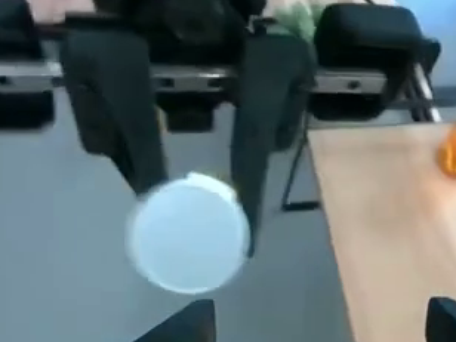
the white cap at x=187, y=224 how wide
In m, please. Answer in JSON.
=> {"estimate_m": 0.027}
The white cap at x=187, y=224 — depth (m)? Answer in JSON.
=> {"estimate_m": 0.104}
